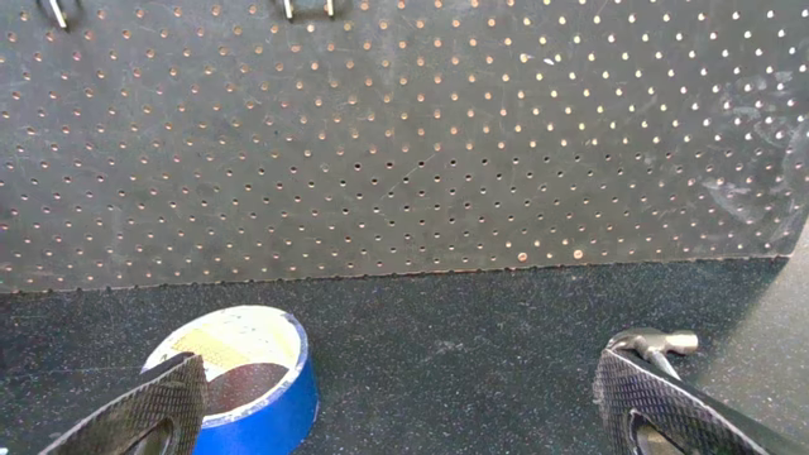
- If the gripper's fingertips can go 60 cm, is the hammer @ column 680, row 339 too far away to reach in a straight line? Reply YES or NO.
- NO
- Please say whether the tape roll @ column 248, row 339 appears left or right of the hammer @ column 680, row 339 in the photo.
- Left
